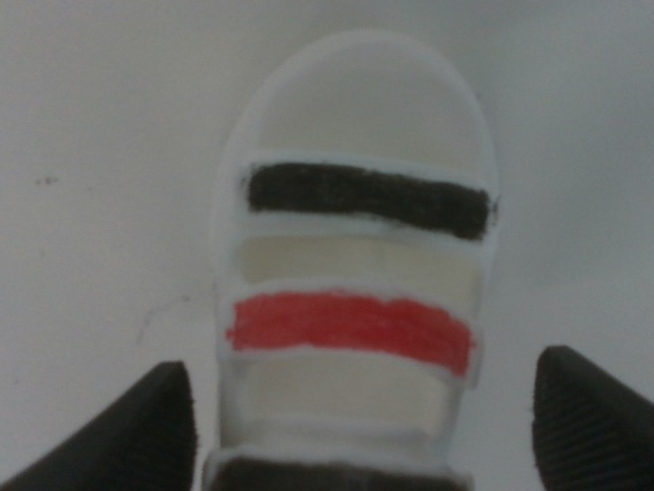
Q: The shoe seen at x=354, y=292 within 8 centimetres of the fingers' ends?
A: Yes
